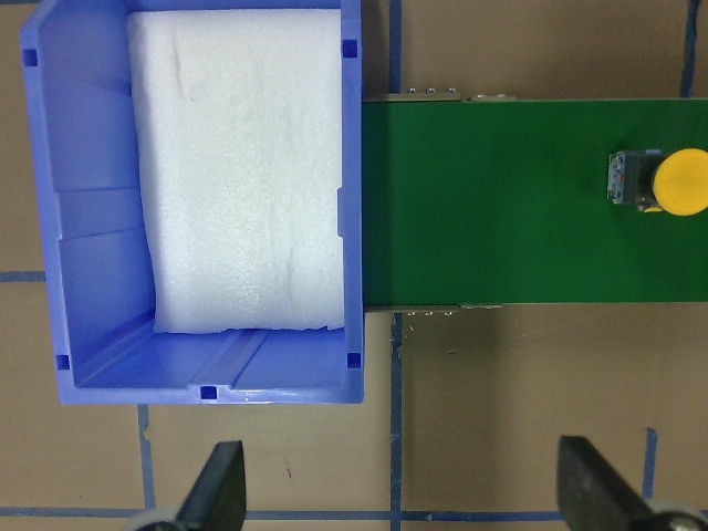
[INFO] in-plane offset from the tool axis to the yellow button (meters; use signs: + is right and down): (0.179, -0.096)
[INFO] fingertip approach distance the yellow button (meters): 0.155
